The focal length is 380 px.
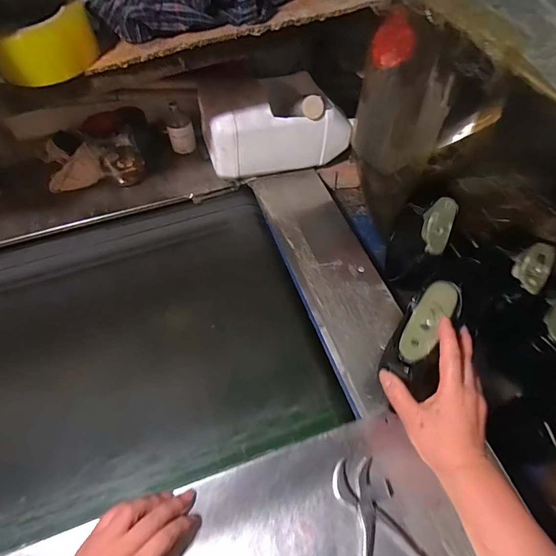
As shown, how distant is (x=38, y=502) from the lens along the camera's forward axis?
17.62 inches

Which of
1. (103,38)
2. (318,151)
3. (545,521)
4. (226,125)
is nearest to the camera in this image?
(545,521)

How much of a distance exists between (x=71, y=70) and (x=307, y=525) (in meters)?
0.61

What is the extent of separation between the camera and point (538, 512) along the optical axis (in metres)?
0.48

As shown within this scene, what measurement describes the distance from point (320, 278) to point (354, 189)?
28.6 centimetres

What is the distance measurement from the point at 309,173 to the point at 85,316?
502 mm

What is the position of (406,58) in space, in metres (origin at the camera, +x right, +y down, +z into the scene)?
(0.189, -0.320, 0.552)

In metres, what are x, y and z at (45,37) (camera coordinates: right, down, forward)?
(-0.262, -0.271, 0.433)

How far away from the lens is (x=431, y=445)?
0.36m

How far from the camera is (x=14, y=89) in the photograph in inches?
18.79

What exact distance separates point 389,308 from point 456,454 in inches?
9.54

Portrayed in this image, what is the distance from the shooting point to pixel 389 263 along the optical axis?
65.1 cm

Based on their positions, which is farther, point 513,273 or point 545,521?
point 513,273

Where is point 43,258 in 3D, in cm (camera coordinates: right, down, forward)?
(-40.4, -3.3, 65.6)

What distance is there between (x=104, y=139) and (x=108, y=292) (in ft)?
0.94

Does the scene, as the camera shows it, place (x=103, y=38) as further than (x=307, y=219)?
No

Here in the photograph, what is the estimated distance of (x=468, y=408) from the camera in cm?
37.3

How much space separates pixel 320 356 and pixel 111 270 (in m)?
0.40

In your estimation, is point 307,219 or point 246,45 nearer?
point 246,45

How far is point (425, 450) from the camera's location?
1.201ft

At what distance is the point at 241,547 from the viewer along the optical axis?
1.324 ft

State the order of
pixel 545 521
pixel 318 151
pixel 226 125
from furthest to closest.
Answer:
pixel 318 151, pixel 226 125, pixel 545 521

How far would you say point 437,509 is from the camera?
41.3 cm
